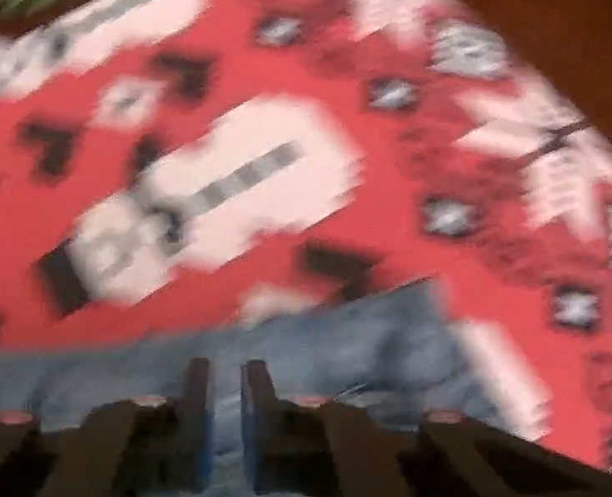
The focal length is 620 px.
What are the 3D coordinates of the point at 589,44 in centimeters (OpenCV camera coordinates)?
(53.5, -36.6, 102.2)

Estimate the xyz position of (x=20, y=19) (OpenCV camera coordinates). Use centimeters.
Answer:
(-50.9, -41.7, 98.4)

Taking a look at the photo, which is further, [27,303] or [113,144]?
[113,144]

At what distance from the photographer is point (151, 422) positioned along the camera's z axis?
93mm

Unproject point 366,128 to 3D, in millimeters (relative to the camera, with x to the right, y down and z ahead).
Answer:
(29, -55, 283)

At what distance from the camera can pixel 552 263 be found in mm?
256

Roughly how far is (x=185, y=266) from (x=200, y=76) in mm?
101

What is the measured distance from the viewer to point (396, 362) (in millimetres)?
219

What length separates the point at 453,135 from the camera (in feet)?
0.93

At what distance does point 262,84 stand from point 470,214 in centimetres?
11.6

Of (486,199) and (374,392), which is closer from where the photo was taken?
(374,392)

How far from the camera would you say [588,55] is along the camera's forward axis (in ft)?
3.31

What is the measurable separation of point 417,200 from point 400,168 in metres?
0.02

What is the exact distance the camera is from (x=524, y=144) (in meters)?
0.28

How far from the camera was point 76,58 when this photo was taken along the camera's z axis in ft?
0.97

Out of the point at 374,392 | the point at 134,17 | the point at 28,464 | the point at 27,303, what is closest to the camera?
the point at 28,464

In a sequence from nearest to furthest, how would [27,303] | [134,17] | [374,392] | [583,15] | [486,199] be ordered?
[374,392] → [27,303] → [486,199] → [134,17] → [583,15]

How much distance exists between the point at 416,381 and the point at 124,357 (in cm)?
10.6

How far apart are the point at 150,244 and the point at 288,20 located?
0.14m

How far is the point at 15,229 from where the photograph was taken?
0.26 m

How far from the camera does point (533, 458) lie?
7.8 centimetres

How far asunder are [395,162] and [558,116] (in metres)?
0.09
